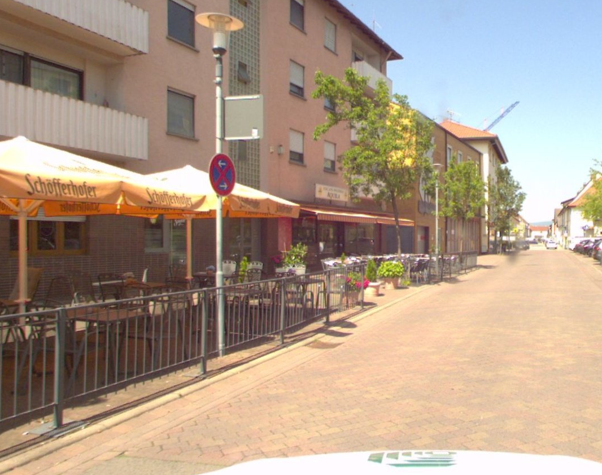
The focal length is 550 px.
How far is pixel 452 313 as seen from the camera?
11208 mm

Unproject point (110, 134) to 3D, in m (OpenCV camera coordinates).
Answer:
(-4.48, -2.50, 14.69)

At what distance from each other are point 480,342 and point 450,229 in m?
36.3

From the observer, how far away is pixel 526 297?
536 inches

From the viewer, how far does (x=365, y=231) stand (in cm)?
3202

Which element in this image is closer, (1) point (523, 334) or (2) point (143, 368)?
(2) point (143, 368)

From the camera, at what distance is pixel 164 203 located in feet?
23.6

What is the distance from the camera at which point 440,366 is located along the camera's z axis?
21.8ft

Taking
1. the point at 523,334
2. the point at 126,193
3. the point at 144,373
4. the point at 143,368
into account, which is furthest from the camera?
the point at 523,334

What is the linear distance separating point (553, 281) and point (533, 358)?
43.3ft

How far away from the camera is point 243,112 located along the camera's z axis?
7882mm

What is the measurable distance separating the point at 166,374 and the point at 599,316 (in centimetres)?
828

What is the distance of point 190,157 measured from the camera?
1810cm

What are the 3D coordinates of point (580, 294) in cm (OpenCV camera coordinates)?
(791, 158, 1428)

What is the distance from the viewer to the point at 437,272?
21.8 meters

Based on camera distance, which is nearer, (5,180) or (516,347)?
(5,180)

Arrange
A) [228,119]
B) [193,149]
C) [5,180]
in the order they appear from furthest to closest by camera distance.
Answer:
[193,149], [228,119], [5,180]

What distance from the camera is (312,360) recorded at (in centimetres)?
757

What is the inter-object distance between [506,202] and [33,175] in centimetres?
4909

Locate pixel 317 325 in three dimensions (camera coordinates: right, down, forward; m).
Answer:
(0.38, 1.62, 10.23)

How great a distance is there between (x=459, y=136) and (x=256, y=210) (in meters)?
48.4

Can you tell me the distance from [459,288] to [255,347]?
389 inches

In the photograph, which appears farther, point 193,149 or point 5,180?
point 193,149
